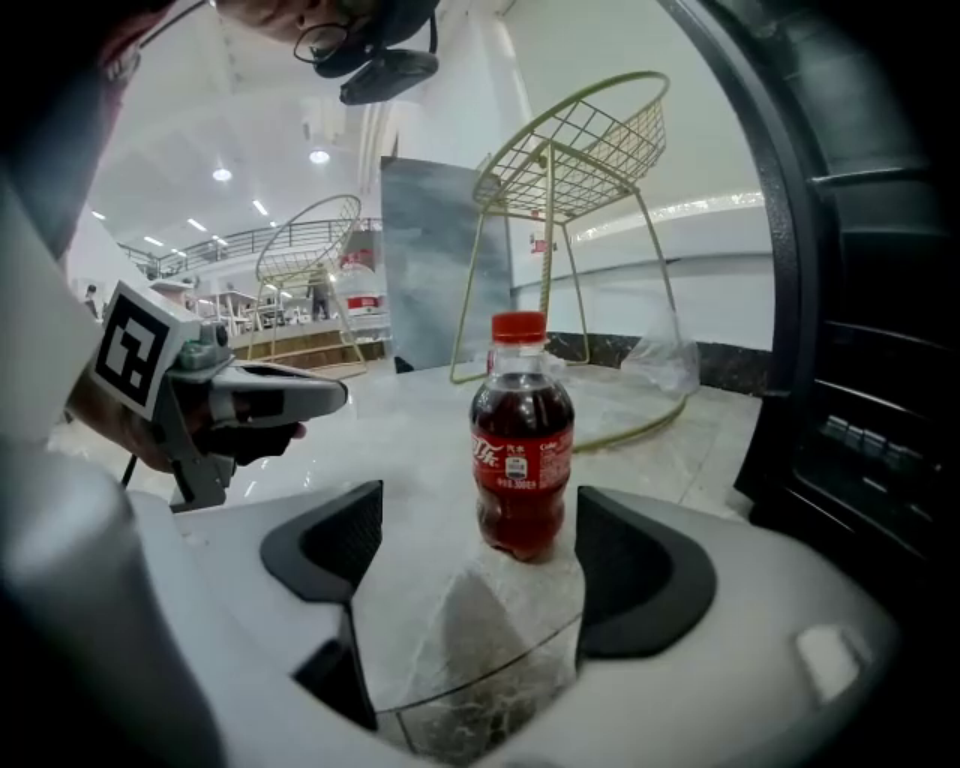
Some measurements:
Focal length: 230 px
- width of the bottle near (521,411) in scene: 5cm
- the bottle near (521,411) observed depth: 11cm
